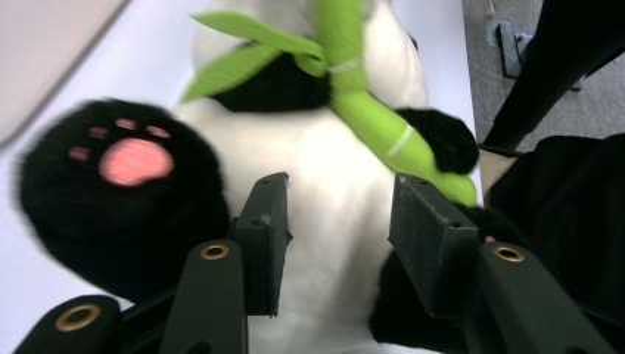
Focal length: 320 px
What's the distance to the spot at <518, 171> from the camera position in meters?
0.362 m
the depth at the spot at <417, 188> in meters?
0.085 m
Which is the closer of the two, the spot at <494, 334> or the spot at <569, 213>?
the spot at <494, 334>
Along the viewing direction, how far away is the spot at <370, 254> in meters?
0.110 m
What's the range from the camera to the spot at <506, 39> in meters?
1.255 m
How far is it from the spot at <370, 254> over to the spot at <494, 334> in meters?
0.052 m
How far away does the spot at <556, 59> sit from the point where this was shot in meters?
0.385 m
